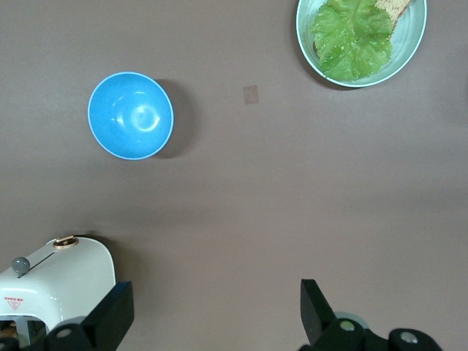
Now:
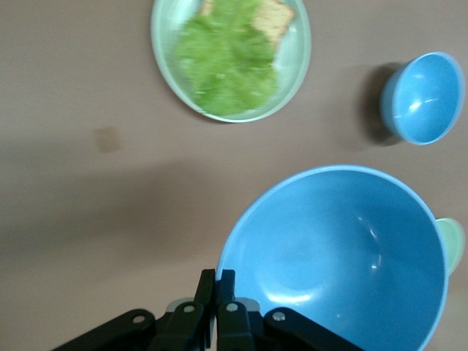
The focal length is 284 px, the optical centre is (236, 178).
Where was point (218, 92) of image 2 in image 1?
[339, 60]
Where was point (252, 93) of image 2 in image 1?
[368, 62]
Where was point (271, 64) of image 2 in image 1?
[387, 39]
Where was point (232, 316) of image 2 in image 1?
on the gripper
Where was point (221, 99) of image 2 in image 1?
[340, 66]
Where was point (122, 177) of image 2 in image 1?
[256, 124]
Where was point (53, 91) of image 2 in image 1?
[221, 58]
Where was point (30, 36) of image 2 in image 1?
[214, 21]
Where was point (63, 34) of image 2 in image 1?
[233, 19]
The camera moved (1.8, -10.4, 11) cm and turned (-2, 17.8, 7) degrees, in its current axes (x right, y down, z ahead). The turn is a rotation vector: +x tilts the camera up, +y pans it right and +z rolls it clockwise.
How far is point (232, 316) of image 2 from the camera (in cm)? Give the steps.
In image 1: it moves with the camera, so can't triangulate
Depth ≈ 11.1 cm
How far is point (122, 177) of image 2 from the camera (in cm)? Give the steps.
In image 1: (256, 124)
Lens distortion: small
Without the rotation = (256, 124) rotated by (2, -17.8, -7) degrees = (159, 115)
Shift in y = 115 - 177 = -62 px
Pixels from centre = 115 - 178 = -63 px
Depth = (focal length × move down - pixels from centre × move ahead) / shift = (284 × (-10.4) - (-63) × 11) / (-62) = (-2953.6 - (-693)) / (-62) = -2260.6 / (-62) = 36.5 cm
